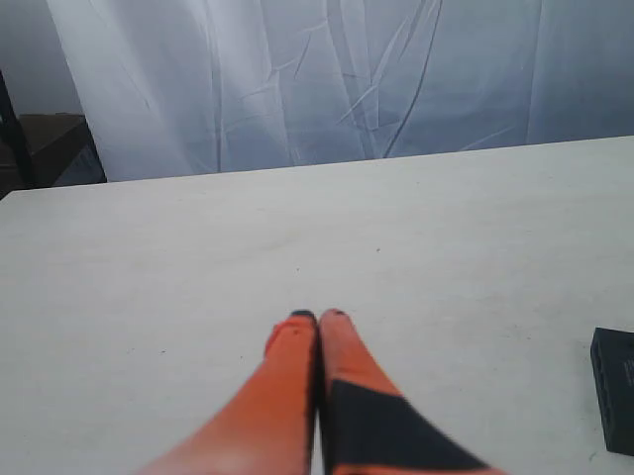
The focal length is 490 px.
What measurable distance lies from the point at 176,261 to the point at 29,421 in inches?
7.74

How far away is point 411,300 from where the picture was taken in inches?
16.64

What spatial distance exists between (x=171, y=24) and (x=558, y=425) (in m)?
0.685

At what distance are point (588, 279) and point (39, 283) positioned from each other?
51.9 cm

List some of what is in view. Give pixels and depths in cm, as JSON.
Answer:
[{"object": "box", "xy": [616, 389], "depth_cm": 30.1}, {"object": "dark stand", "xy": [15, 139], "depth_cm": 76.5}]

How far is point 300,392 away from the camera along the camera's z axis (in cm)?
8.0

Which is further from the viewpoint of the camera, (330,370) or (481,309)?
(481,309)

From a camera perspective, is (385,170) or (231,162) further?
(231,162)

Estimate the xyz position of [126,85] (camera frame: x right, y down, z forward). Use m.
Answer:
(-0.289, -0.199, 0.750)

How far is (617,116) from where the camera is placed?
81.3 cm

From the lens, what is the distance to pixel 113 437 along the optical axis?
0.327 m

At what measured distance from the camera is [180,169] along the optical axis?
820mm

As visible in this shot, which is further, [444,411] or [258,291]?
[258,291]

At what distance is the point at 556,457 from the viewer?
0.951ft

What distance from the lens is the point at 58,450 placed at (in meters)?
0.321

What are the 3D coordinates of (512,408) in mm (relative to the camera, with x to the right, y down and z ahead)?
(129, 126, 322)

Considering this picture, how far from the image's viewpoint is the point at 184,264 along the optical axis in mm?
499

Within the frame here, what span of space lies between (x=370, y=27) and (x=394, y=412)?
740 mm
